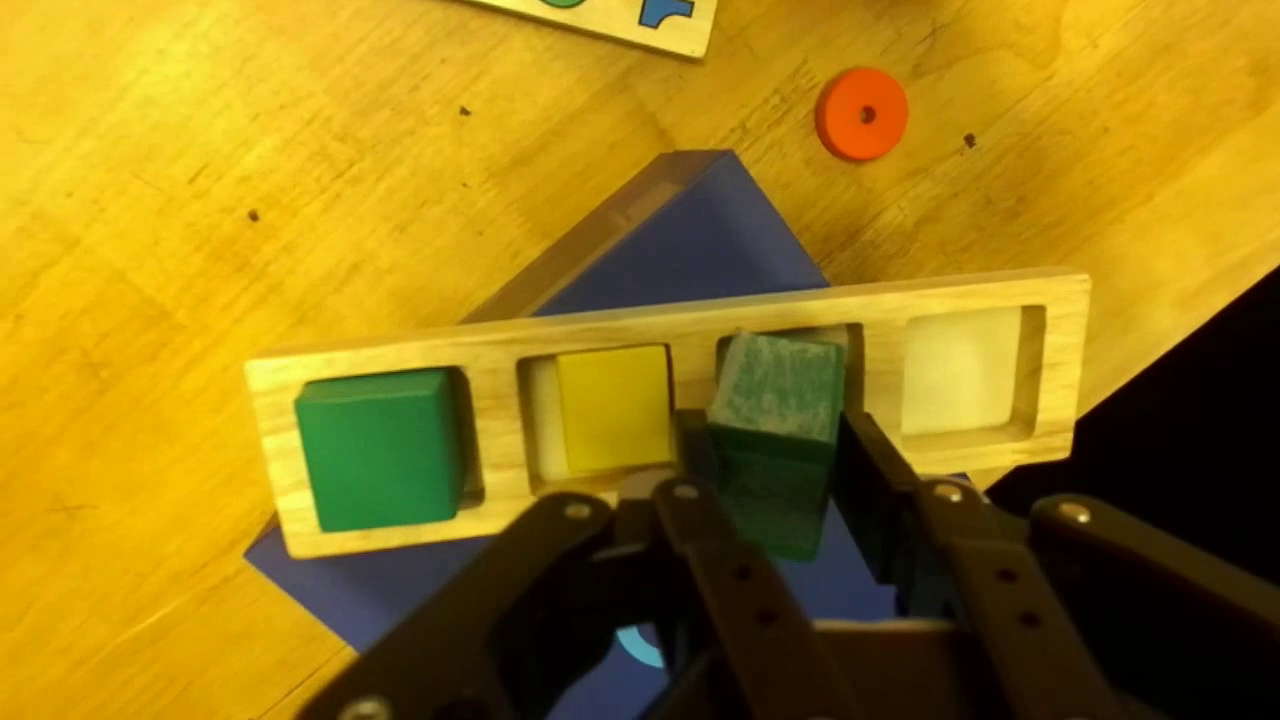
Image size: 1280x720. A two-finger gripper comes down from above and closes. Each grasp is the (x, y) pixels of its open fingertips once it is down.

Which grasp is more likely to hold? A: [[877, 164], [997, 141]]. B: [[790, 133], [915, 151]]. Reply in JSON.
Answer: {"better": "B", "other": "finger_hits_object"}

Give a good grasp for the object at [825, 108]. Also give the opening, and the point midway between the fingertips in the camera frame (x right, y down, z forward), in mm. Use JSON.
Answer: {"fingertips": [[796, 126], [921, 111]], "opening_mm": 54, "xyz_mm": [90, -102, 306]}

